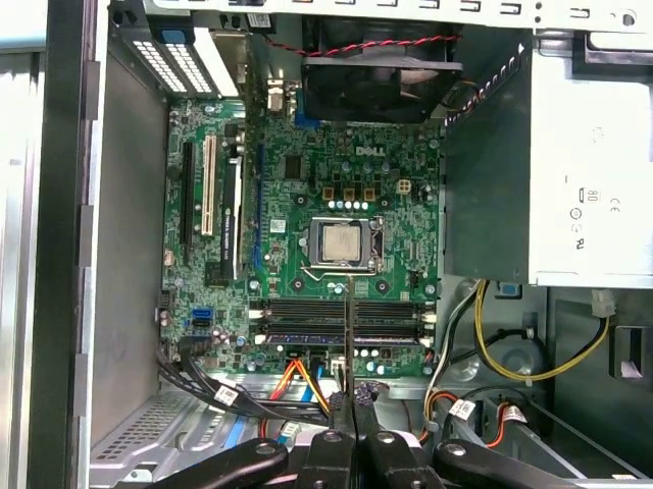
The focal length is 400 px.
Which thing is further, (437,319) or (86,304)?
(437,319)

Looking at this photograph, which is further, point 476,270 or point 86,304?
point 476,270

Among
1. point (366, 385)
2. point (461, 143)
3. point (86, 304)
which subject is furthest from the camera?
point (366, 385)

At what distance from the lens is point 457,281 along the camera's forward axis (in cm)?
37.5

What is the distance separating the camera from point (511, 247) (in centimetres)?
24.4

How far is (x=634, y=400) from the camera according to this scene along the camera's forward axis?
26.7 centimetres

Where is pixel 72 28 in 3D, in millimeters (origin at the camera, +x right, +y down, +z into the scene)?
(-130, -113, 204)

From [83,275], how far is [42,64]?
28.8 cm

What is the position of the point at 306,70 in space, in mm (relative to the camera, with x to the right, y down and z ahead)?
(-12, -103, 233)

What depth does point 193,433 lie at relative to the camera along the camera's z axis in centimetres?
27.7

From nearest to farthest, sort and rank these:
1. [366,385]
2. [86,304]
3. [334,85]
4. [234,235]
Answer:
[86,304]
[334,85]
[234,235]
[366,385]

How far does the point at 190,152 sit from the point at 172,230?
0.232 ft

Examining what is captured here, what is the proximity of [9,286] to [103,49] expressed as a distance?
276mm

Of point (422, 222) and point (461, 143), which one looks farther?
point (422, 222)

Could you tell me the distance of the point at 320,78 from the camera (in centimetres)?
24.7

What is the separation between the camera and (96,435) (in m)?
0.259

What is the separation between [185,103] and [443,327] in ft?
1.018

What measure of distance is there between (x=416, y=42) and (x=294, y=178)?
0.563 feet

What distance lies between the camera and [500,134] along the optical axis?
10.36 inches

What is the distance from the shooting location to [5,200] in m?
0.370

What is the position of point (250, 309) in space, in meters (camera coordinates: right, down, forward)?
(-0.064, 0.051, 0.340)

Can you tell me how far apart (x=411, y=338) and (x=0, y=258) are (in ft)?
1.254

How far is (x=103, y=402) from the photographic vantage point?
26.9cm
